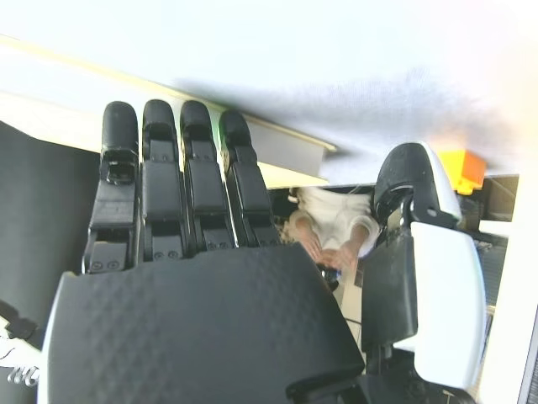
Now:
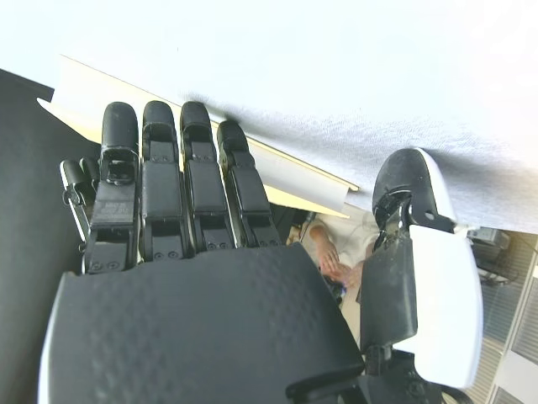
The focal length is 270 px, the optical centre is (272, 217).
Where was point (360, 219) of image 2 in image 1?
[341, 205]
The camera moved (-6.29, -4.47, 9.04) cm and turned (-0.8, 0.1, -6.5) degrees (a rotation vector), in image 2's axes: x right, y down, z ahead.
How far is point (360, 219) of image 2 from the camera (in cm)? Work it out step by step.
In image 1: (341, 205)
Lens distortion: small
Corrected for the turn = (341, 205) rotated by (0.8, -0.1, 6.5) degrees = (342, 209)
Parallax in x = 342 - 360 = -18 px
Pixels from centre = 342 - 272 = 70 px
Depth = (focal length * move right - pixels from centre * move ahead) / parallax = (270 * (-6.29) - 70 * 9.04) / (-18) = (-1698.3 - 632.8) / (-18) = -2331.1 / (-18) = 129.5 cm
